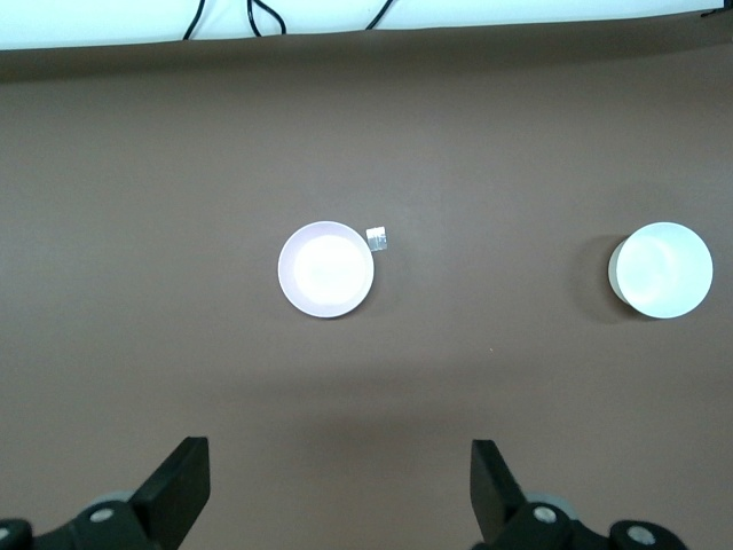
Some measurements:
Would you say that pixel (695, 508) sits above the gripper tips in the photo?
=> no
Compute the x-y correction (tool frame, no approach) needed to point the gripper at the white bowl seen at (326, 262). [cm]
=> left 4.8 and up 4.7
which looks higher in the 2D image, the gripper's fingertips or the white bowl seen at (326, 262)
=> the white bowl seen at (326, 262)
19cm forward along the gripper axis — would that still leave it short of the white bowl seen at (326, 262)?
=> yes
